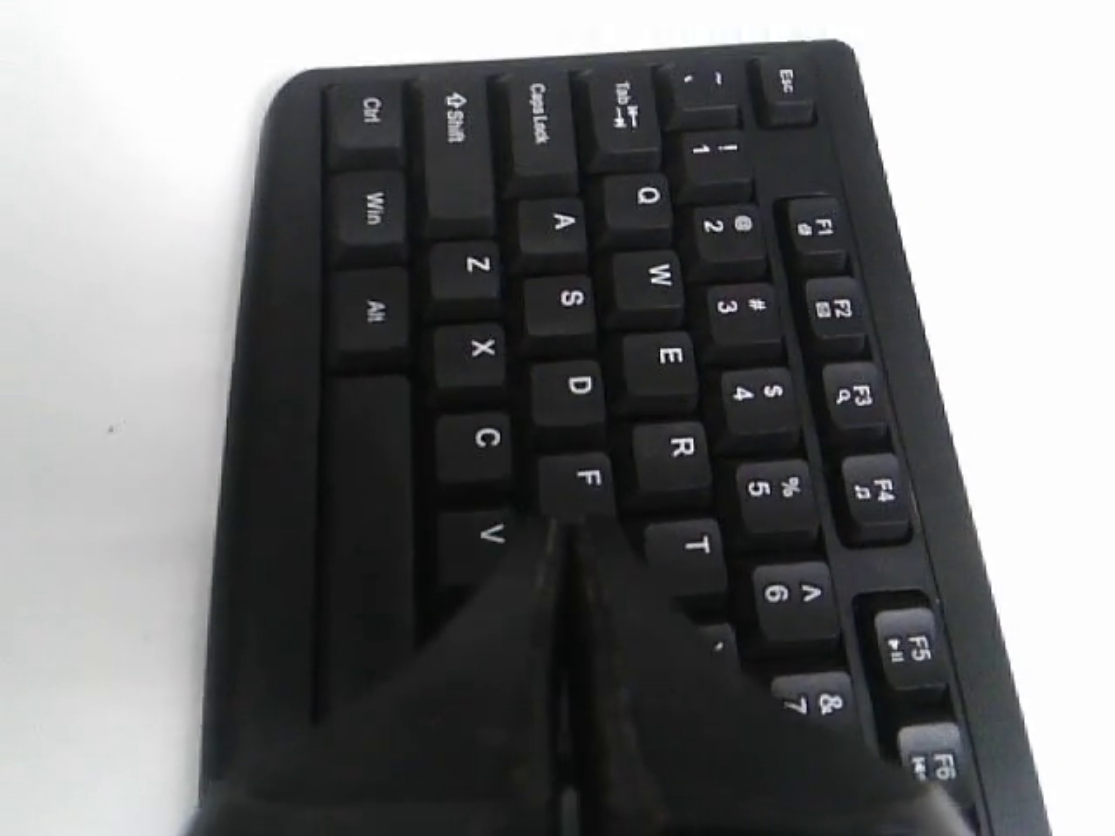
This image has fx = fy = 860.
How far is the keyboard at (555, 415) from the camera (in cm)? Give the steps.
Real size ≈ 14.6 cm
Endpoints: (230, 395), (950, 441)
Size in the image = √((950 − 230)² + (441 − 395)²) = 721 px
Distance from the camera = focal length × real size ÷ size in the image = 860 × 14.6 ÷ 721 = 17.4 cm
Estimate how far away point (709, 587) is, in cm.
15.8
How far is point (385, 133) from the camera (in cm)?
19.1
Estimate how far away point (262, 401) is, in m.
0.17
